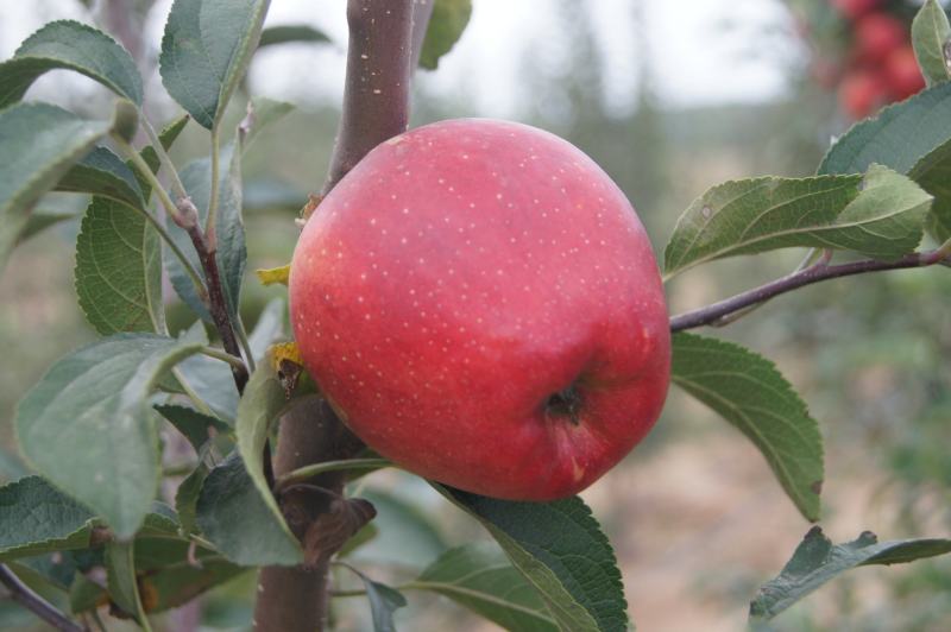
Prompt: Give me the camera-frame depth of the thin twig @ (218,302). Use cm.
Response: 32.6 centimeters

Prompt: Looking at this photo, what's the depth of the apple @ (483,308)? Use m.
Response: 0.307 meters

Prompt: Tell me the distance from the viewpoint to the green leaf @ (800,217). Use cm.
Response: 35.1 centimeters

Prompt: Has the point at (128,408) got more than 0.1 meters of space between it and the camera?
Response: yep

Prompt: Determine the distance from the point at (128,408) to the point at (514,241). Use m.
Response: 0.082 meters

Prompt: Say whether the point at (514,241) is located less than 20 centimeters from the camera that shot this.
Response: nope

